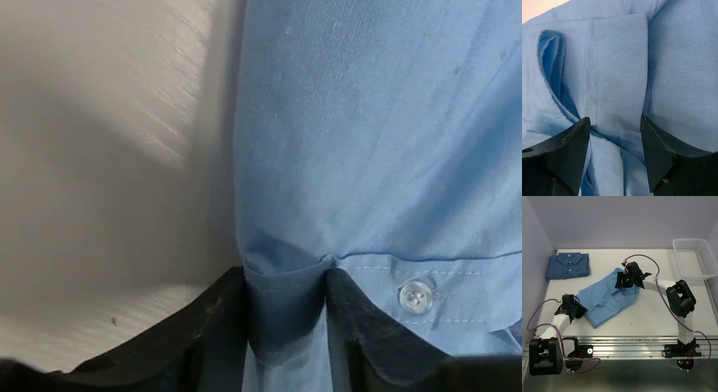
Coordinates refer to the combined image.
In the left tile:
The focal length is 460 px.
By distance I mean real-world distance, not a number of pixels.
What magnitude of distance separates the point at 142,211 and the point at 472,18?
4.06 inches

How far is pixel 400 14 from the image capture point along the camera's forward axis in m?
0.11

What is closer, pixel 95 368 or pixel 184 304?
pixel 95 368

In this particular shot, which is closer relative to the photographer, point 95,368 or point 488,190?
point 95,368

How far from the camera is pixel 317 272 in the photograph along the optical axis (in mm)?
129

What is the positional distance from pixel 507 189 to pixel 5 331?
6.09 inches

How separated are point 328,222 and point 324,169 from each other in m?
0.02

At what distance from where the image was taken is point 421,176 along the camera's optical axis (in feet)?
0.44

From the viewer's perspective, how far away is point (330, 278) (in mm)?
127

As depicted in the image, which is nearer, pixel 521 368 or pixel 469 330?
pixel 521 368

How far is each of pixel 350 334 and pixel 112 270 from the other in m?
0.07

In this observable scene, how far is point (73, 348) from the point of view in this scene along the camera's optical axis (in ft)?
0.45

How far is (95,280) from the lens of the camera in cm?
13.2

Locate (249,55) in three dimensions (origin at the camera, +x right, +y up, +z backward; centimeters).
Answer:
(-0.3, 3.3, -11.0)

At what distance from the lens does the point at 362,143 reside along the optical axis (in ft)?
0.41

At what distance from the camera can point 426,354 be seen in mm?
73

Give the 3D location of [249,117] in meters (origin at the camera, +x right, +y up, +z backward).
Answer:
(-0.003, 0.019, -0.115)

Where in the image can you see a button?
[416, 295]
